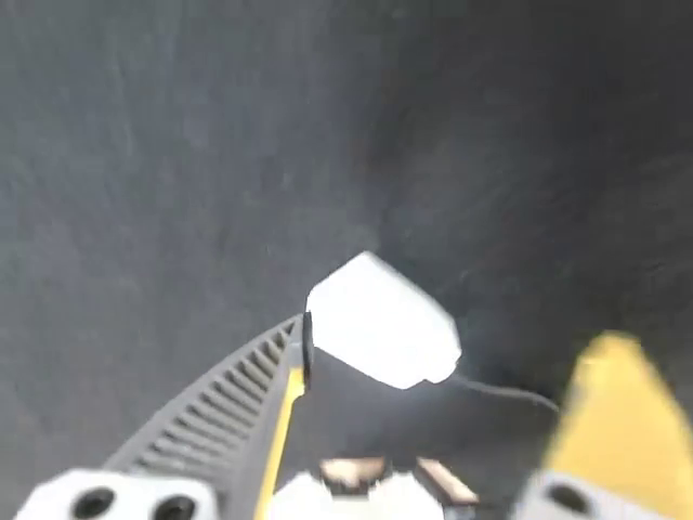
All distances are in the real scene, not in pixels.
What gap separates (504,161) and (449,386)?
10.7cm

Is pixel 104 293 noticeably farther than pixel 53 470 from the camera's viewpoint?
No

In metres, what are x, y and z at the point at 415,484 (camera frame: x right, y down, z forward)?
(0.043, 0.125, 0.268)

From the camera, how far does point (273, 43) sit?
0.12 m

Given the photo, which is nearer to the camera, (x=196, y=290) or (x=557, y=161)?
(x=557, y=161)

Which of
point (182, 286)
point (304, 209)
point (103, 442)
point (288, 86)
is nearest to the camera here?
point (288, 86)

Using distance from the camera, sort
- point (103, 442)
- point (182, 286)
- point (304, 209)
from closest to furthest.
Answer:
point (304, 209) < point (182, 286) < point (103, 442)

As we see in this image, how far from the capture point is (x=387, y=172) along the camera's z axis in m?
0.14

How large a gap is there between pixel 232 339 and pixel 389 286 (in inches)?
2.51

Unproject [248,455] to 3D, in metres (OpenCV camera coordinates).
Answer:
(-0.015, 0.034, 0.084)

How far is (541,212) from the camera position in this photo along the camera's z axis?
0.15m

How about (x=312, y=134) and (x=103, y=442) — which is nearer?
(x=312, y=134)

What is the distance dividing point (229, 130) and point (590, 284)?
0.13 meters

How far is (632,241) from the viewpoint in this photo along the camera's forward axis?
157 millimetres

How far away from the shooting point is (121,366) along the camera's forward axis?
0.642ft

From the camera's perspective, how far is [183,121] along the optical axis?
129 mm

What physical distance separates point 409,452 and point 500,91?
7.23 inches

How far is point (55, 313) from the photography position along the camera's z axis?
0.17 m

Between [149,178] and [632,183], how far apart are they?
0.454ft

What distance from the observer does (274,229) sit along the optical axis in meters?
0.15

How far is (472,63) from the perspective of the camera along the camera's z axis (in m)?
0.12

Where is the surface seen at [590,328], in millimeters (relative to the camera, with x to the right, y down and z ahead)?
(95, 28, 185)

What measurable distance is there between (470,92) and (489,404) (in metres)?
0.14
